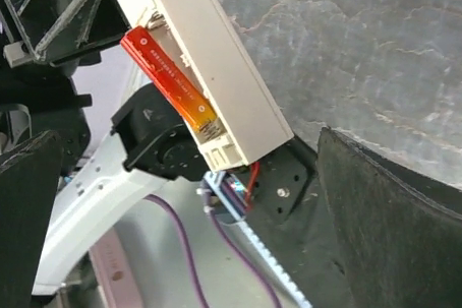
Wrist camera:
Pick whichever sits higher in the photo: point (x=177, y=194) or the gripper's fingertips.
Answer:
The gripper's fingertips.
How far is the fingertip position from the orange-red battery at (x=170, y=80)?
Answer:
22 mm.
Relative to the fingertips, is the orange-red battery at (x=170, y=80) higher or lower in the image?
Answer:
Higher.
